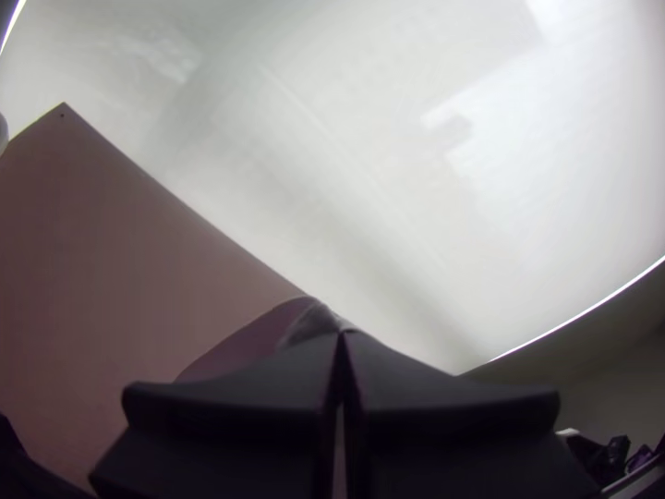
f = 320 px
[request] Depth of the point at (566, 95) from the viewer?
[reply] 49.2 cm
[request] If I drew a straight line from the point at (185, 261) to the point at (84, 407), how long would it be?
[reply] 25.5 cm
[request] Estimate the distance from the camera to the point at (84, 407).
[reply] 21.7 cm
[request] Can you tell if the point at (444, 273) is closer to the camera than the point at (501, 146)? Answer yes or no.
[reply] No
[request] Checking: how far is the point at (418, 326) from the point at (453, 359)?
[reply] 30.9 cm
